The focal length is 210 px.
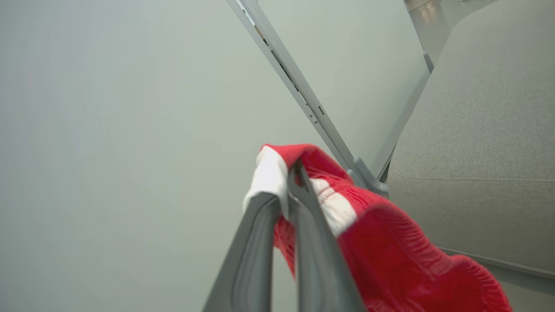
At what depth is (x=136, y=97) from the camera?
449 millimetres

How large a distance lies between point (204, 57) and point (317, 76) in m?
0.39

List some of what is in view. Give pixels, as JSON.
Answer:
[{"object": "clothing", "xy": [390, 255]}]

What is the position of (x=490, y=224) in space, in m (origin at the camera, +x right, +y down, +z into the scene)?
(0.416, 0.121, 0.390)

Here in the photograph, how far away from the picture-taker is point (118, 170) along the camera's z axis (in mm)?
435

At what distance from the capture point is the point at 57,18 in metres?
0.36

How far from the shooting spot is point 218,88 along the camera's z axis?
0.56 meters

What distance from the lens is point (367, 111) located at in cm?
89.0

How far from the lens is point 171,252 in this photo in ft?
1.63

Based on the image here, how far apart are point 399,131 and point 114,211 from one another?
1.14 meters

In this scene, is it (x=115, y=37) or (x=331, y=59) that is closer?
(x=115, y=37)

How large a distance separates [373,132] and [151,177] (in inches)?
33.51

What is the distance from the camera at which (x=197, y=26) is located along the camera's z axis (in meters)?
0.52

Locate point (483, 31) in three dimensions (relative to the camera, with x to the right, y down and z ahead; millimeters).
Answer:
(717, -465, 685)

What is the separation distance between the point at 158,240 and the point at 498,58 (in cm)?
100.4

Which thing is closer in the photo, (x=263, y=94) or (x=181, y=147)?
(x=181, y=147)

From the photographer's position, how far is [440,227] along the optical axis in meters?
0.48

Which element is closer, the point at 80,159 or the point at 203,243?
the point at 80,159
